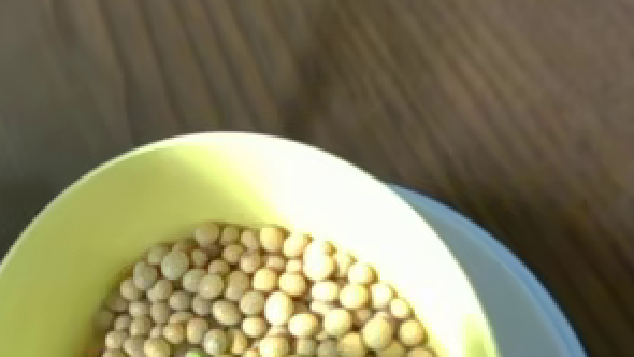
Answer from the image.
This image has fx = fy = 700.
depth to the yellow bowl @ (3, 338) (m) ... 0.157
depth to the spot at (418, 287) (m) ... 0.154
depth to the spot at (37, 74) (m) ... 0.275
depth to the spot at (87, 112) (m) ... 0.264
